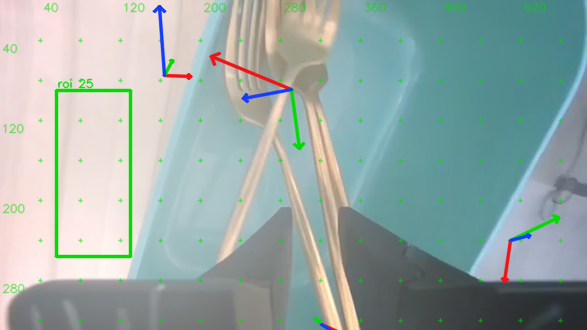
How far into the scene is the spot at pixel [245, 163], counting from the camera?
16.1 cm

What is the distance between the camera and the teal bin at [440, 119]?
16.3 cm

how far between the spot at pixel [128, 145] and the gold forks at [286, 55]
8.4 cm

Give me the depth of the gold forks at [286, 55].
12.5 cm

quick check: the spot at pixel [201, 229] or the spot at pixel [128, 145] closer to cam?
the spot at pixel [128, 145]

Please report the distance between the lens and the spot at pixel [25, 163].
12.5 cm

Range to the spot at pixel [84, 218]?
14.1 cm

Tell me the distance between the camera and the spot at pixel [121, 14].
12.2 cm

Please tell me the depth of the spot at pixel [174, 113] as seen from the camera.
14.2 cm

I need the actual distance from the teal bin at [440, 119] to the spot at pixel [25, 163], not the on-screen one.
20.1 cm

